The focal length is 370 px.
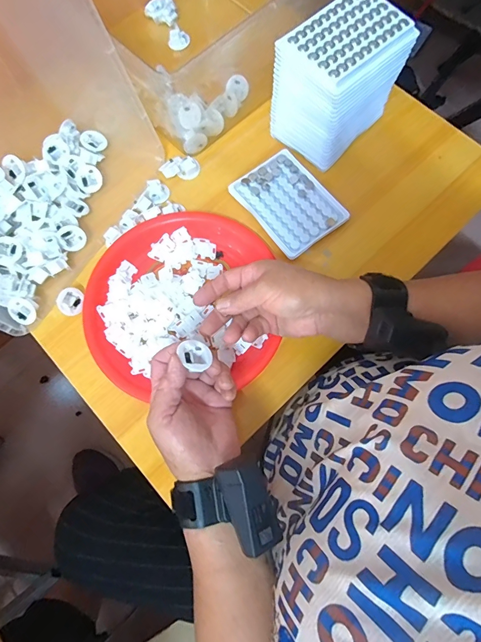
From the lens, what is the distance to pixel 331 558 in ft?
0.709

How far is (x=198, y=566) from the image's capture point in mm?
307

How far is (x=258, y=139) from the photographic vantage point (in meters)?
0.521

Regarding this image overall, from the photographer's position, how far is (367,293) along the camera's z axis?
336 mm

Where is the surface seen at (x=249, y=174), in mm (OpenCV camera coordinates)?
(12, -190, 483)

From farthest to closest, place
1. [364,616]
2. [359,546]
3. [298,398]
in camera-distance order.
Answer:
[298,398] → [359,546] → [364,616]

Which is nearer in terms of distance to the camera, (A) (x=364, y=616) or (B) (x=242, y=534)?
(A) (x=364, y=616)

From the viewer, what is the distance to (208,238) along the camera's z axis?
1.533 feet

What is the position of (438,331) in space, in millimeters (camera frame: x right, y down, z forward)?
(170, 9, 319)

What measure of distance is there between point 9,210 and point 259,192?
0.315 metres

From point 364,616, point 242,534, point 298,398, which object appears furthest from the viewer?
point 298,398

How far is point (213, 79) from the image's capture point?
515mm

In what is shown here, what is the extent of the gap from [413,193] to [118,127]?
40.3 cm

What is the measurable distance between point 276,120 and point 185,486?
44.0 centimetres

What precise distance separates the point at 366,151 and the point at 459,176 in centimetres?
12.3

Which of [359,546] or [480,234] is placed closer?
[359,546]

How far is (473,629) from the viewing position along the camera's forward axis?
0.528 feet

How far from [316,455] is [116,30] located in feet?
2.202

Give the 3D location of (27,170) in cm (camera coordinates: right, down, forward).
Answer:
(-26.9, -19.0, 46.9)

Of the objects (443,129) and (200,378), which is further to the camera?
(443,129)

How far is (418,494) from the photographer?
0.206 meters

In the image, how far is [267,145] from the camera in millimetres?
520

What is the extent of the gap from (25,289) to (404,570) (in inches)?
17.67
